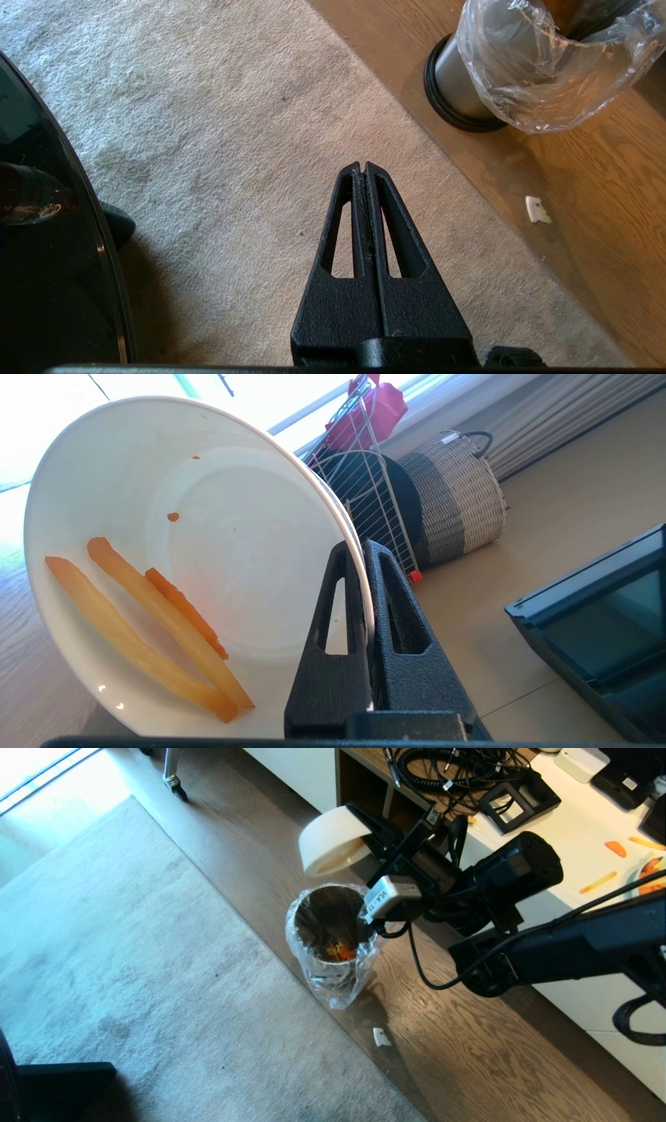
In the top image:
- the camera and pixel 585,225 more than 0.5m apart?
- yes
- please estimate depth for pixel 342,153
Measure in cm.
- about 70.7cm
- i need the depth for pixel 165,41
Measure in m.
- about 0.730m
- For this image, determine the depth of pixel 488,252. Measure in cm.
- about 68.6cm
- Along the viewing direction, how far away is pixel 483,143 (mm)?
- about 719mm
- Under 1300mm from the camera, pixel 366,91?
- yes
